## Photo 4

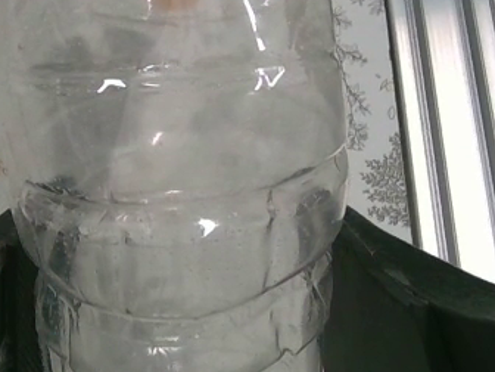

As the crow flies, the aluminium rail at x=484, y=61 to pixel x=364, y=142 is 8.7 centimeters.
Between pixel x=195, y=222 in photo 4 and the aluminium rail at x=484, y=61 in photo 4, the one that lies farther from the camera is the aluminium rail at x=484, y=61 in photo 4.
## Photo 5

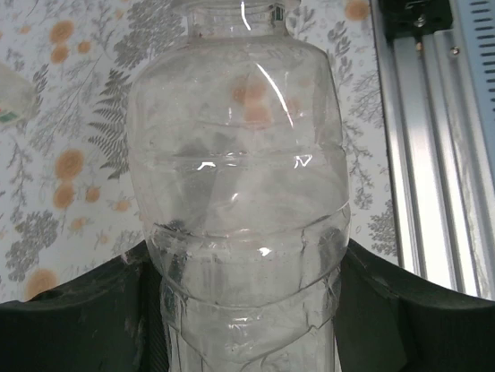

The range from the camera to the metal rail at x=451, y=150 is 34.3 centimeters.
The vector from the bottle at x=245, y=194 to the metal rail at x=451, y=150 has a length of 33.8 centimeters.
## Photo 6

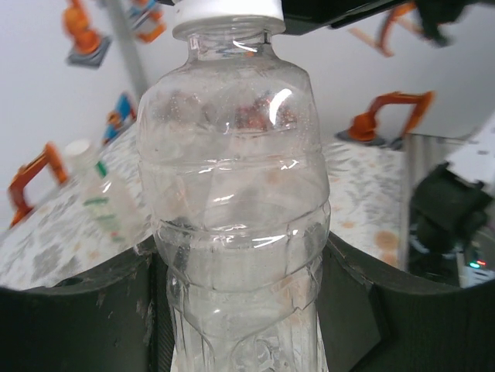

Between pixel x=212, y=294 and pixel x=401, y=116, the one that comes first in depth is pixel x=212, y=294.
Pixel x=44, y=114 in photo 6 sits 65.8 centimeters from the camera.
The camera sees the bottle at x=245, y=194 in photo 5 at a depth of 7.5 centimeters.
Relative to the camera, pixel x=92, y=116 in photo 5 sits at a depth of 44.7 centimeters.
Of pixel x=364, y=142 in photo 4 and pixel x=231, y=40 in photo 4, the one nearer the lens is pixel x=231, y=40 in photo 4.
